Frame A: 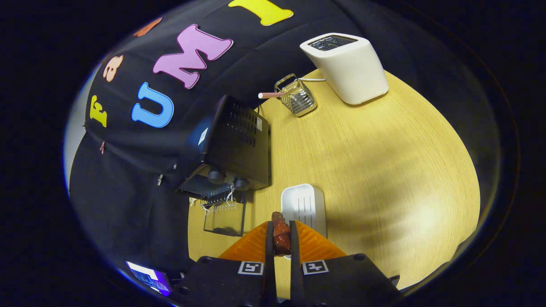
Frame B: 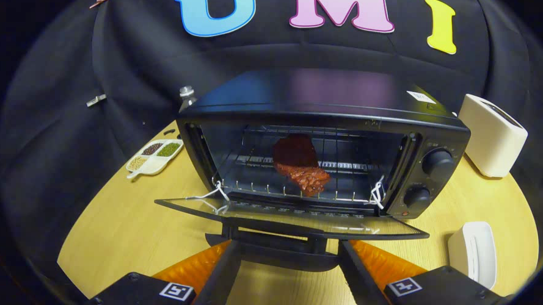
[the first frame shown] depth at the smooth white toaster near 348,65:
189 mm
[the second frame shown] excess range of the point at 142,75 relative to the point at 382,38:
141 mm
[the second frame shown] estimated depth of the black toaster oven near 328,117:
163 mm
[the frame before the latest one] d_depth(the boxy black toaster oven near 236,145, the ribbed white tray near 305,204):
76 mm
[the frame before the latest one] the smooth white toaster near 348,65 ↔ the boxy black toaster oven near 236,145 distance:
295 mm
